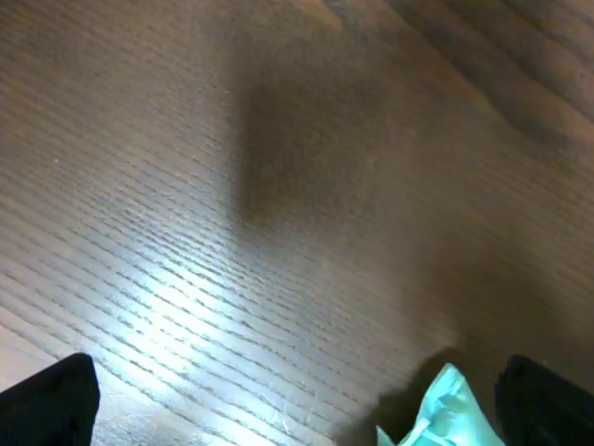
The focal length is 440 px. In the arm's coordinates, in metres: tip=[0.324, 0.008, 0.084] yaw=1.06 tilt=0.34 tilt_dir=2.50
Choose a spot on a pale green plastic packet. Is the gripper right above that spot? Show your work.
Pale green plastic packet: pixel (451, 439)
Spot straight below the gripper: (282, 276)
Error right in the image: about 0.070 m
Error up in the image: about -0.065 m
Image right, in the arm's axes = (cos(yaw), sin(yaw)) = (cos(1.06), sin(1.06)) = (0.489, 0.872)
Image up, in the arm's axes = (-sin(yaw), cos(yaw)) = (-0.872, 0.489)
Move = error right * image right + error up * image up = 0.070 * (0.489, 0.872) + (-0.065) * (-0.872, 0.489) = (0.091, 0.029) m
New position = tip + move = (0.324, 0.008) + (0.091, 0.029) = (0.415, 0.037) m
Distance to move = sqrt(0.091^2 + 0.029^2) = 0.096 m
Lined up (within 0.02 m)? 0.096 >= 0.02, so no
